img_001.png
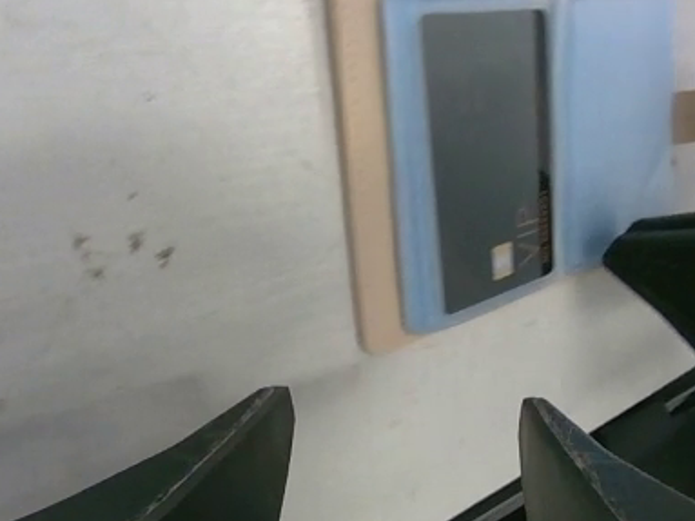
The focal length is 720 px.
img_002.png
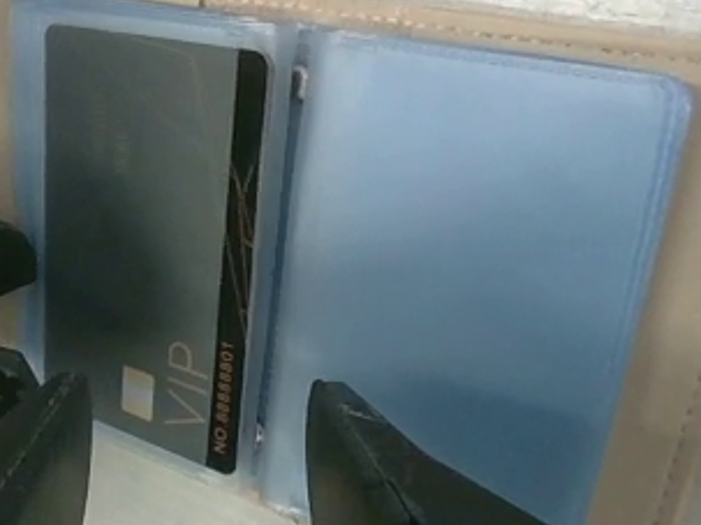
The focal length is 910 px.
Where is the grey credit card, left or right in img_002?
left

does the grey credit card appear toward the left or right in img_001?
right

